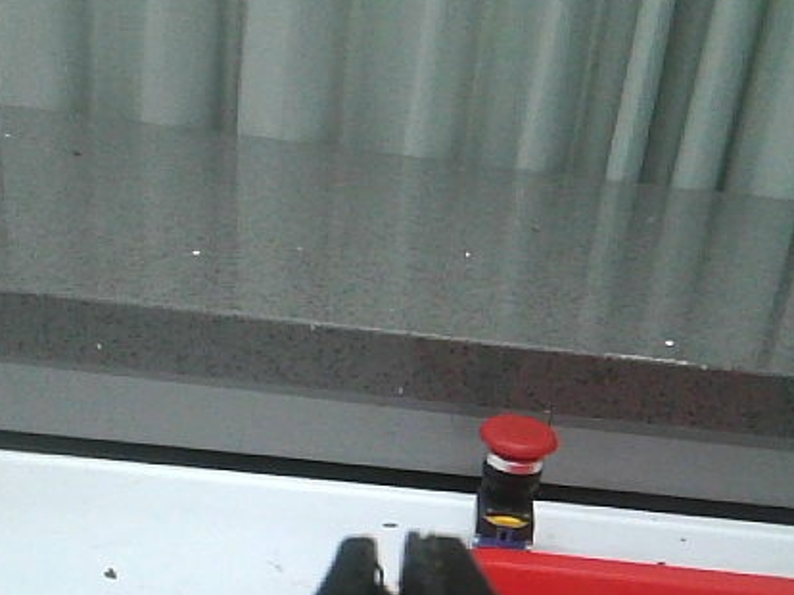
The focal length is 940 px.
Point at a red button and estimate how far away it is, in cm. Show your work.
Pixel: (513, 436)
Opposite edges: (482, 434), (556, 441)
Size in pixels = sqrt((556 - 482)^2 + (441 - 434)^2) = 74 px
Actual size: about 3.6 cm
Distance from the camera = focal length * actual size / size in pixels = 940 * 3.6 / 74 = 45.7 cm
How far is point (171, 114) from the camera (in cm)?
108.7
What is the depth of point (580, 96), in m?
1.096
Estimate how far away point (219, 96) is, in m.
1.104
